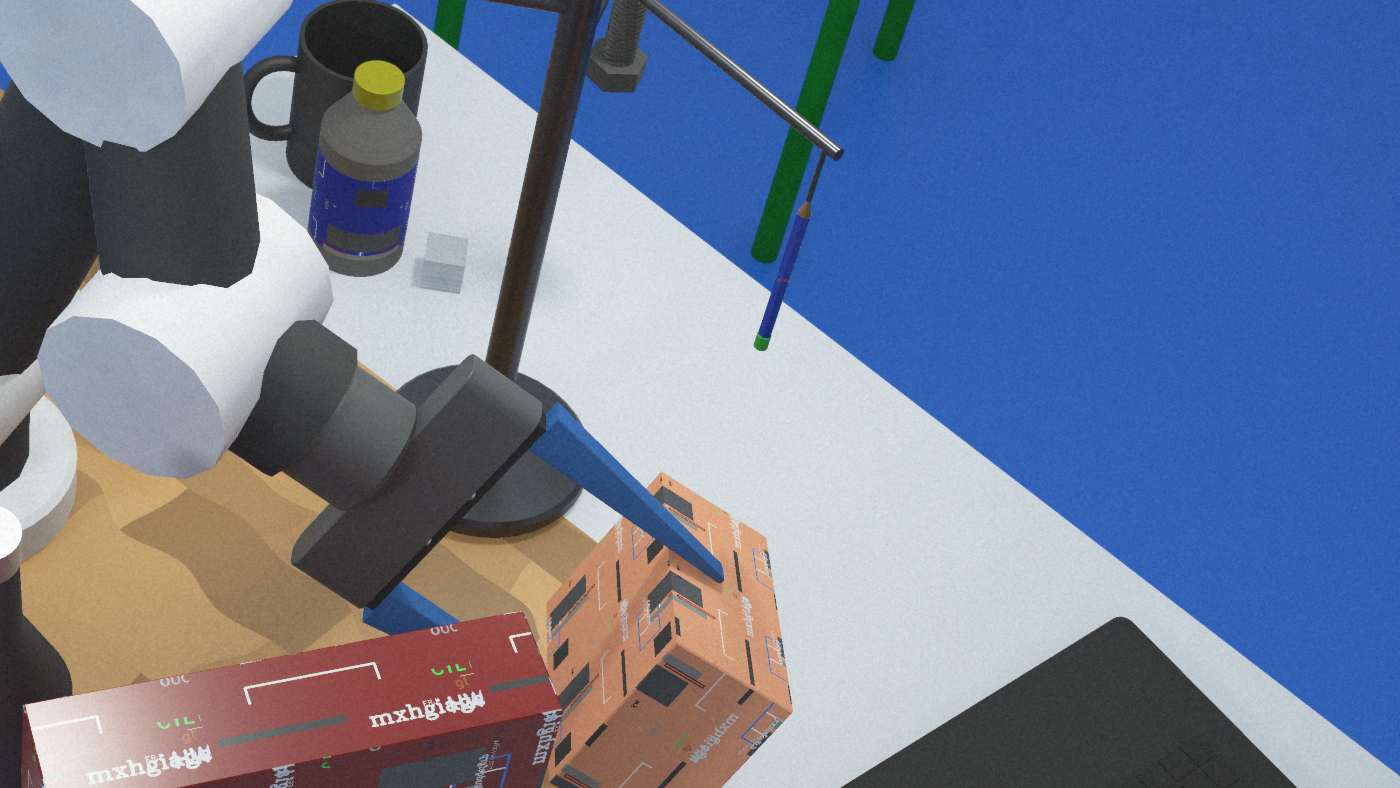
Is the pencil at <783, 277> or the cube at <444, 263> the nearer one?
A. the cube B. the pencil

B.

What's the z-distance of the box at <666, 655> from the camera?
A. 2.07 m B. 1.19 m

B.

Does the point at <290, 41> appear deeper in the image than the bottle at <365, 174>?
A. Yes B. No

A.

